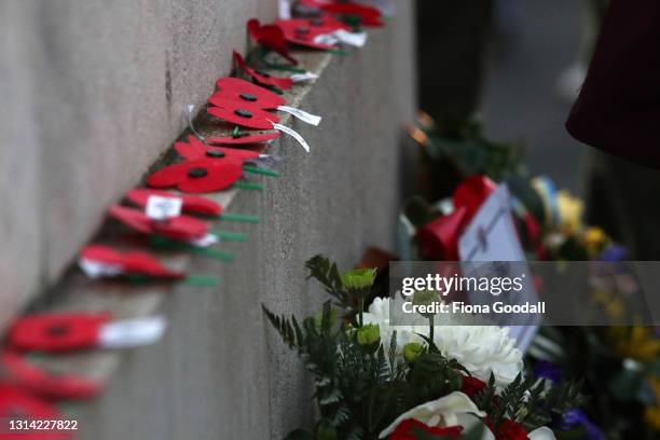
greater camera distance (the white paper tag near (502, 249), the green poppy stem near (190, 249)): white paper tag
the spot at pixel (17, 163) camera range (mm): 973
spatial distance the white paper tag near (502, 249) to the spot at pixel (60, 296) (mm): 713
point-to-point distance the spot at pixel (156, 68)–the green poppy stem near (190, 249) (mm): 185
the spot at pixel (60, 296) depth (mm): 1014
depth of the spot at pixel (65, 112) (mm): 1021
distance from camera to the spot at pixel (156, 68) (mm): 1185
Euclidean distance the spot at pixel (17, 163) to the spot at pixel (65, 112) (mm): 62
